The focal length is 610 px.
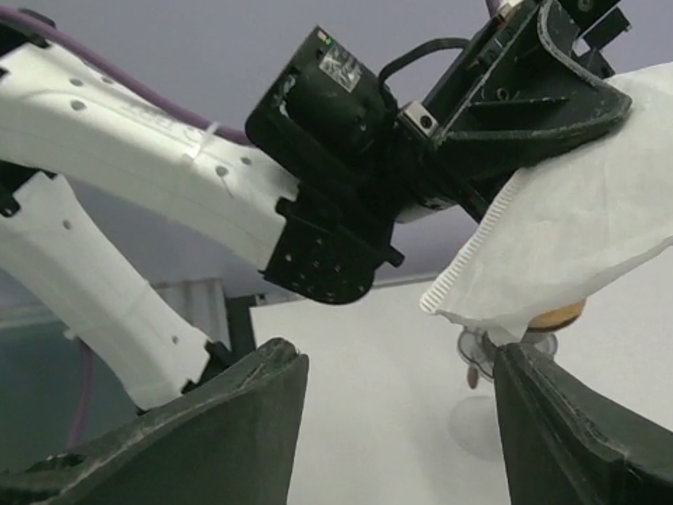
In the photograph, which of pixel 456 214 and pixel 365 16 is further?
pixel 456 214

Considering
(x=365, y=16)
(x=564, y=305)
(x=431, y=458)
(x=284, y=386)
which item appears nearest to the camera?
(x=284, y=386)

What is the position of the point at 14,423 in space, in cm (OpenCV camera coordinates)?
(-33.1, 17.8, 65.9)

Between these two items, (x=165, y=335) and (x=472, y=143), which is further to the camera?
(x=165, y=335)

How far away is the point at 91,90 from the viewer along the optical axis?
0.37 metres

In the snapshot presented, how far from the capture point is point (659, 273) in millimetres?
863

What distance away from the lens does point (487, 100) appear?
9.81 inches

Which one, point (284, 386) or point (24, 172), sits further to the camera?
point (24, 172)

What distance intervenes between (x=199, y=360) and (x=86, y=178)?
0.19 metres

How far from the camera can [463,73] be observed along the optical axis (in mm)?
269

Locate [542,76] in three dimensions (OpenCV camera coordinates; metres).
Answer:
(0.086, -0.073, 0.246)

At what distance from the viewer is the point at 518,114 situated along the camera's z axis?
8.96 inches

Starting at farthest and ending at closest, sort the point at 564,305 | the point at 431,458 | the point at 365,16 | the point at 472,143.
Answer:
1. the point at 365,16
2. the point at 431,458
3. the point at 472,143
4. the point at 564,305

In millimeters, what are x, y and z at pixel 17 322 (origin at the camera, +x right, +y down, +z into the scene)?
(-383, 86, 777)

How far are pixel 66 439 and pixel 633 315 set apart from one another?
707 millimetres

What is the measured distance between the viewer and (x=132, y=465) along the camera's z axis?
2.97 inches

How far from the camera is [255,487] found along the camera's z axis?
4.23 inches

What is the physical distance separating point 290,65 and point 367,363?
1.563 feet

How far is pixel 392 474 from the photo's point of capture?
603 mm

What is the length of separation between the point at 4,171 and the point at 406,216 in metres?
0.25

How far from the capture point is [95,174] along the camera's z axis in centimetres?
37.6

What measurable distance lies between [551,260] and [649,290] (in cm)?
77.8

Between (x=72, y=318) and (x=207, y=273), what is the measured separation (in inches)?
14.64
